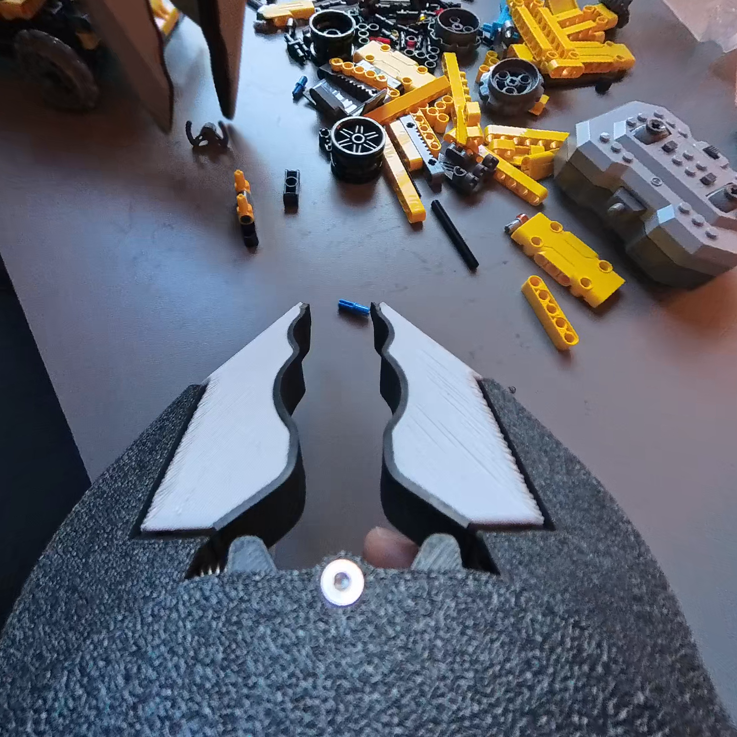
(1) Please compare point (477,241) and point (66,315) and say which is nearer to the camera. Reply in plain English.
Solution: Point (66,315) is closest.
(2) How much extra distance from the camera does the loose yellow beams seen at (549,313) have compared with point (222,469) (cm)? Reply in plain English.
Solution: Roughly 11.2 cm farther from the camera.
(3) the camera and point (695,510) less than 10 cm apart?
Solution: No.
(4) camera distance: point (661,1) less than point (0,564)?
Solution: No.
